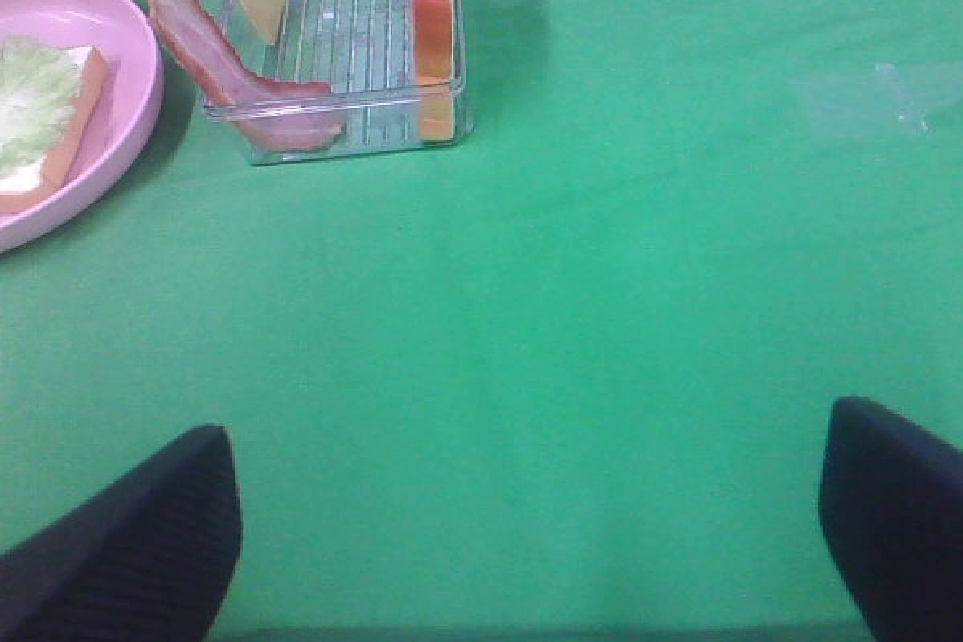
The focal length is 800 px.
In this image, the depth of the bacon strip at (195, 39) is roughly 39 cm.
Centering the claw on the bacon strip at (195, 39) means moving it 15 cm left and 3 cm up.
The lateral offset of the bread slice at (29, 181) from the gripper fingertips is 24 cm left.
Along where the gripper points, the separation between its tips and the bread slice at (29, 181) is 30 cm.
